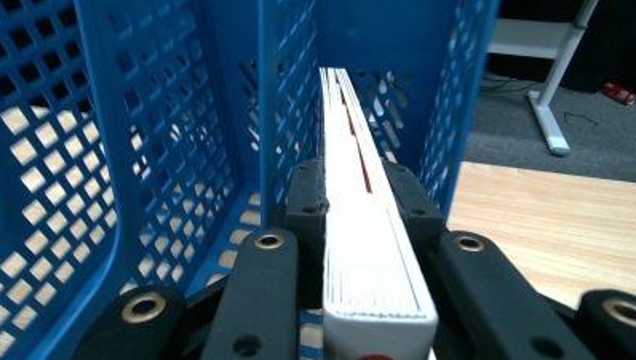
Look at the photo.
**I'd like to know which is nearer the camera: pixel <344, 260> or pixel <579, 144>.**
pixel <344, 260>

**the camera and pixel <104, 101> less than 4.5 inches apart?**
no

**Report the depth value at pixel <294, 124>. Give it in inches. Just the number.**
7.8

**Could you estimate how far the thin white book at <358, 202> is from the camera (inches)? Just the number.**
3.3

